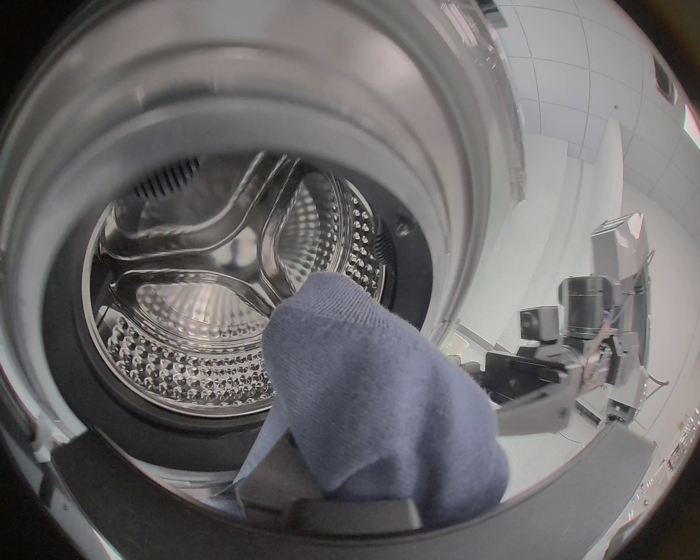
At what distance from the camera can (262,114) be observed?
0.137 ft

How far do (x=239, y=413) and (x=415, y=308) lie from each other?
0.862ft

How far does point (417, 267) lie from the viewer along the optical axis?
157 millimetres

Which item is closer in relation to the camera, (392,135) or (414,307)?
(392,135)

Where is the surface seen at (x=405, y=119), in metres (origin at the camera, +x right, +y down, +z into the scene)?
(0.028, -0.081, 0.076)

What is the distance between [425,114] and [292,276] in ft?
1.230

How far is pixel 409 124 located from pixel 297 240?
330 millimetres

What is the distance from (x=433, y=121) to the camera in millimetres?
84

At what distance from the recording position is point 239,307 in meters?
0.364

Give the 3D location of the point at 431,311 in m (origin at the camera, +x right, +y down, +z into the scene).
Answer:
(0.085, 0.033, 0.187)

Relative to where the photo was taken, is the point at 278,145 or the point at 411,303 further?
the point at 411,303

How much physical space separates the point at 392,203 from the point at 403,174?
18mm

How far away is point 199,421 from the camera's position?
0.149 meters

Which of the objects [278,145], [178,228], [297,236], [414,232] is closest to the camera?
[278,145]

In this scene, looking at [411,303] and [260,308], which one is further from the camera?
[260,308]

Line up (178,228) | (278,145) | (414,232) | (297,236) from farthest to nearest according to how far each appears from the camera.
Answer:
(297,236) → (178,228) → (414,232) → (278,145)

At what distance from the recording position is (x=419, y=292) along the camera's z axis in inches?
6.98

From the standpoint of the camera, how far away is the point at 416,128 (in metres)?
0.082

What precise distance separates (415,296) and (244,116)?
0.186 m

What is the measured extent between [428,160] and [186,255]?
0.367 m

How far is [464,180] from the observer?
0.123 metres

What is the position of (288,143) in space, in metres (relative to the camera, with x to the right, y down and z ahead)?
(-0.019, -0.043, 0.051)

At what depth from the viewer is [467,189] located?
13.1 cm
